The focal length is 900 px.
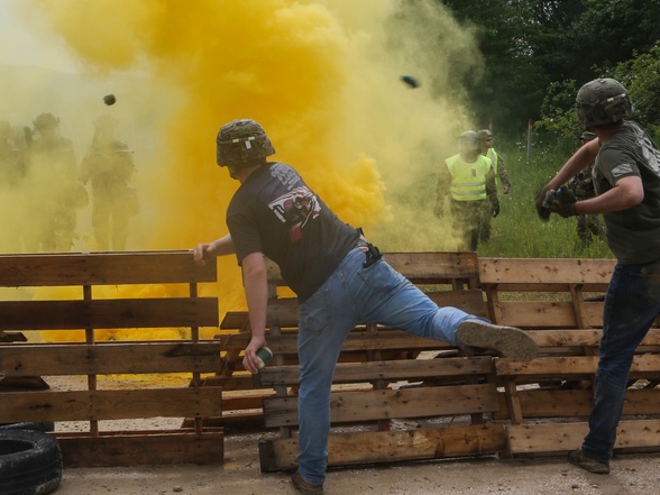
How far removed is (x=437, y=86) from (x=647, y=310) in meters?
11.9

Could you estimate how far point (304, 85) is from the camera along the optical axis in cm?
1177

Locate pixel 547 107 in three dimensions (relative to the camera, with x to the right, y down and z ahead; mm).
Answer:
(6112, -3957, 25614)

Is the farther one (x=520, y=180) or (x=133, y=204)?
(x=520, y=180)

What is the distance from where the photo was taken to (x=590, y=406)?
6079mm

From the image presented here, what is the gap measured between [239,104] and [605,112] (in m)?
7.27

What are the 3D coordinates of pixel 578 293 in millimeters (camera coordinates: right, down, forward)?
(1718, 318, 6300)

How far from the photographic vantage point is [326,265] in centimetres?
490

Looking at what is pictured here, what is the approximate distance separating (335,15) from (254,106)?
218 centimetres

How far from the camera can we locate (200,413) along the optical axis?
583 centimetres

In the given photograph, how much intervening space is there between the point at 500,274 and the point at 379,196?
6060 mm

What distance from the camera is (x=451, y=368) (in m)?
5.92

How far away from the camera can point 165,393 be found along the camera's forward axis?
5813 mm

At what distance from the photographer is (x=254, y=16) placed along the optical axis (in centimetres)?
1156

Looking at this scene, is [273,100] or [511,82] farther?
[511,82]

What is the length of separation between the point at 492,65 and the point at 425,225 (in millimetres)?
13067

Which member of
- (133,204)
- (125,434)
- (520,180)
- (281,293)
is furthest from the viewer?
(520,180)

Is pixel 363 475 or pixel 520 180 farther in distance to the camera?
pixel 520 180

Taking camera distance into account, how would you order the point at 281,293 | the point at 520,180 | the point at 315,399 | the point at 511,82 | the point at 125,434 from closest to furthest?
the point at 315,399, the point at 125,434, the point at 281,293, the point at 520,180, the point at 511,82

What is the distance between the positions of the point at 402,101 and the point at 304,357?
984 centimetres

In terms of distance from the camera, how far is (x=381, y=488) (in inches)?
206

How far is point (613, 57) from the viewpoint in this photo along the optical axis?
1145 inches

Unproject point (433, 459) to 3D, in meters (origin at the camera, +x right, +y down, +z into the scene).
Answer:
(0.65, 1.34, 5.70)
